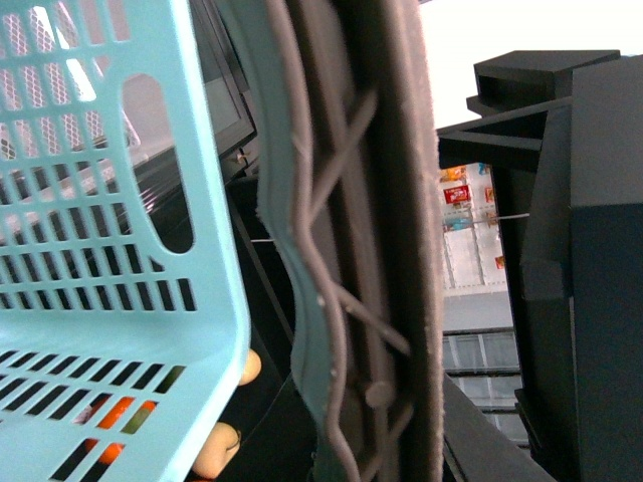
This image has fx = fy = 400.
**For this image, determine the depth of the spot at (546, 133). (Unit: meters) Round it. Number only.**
0.47

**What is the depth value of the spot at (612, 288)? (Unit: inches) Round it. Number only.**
10

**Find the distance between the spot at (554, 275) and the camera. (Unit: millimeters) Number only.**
263

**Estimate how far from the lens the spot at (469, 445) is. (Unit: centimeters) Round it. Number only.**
7

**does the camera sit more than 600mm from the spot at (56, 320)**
no

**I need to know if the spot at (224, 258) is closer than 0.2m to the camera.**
no

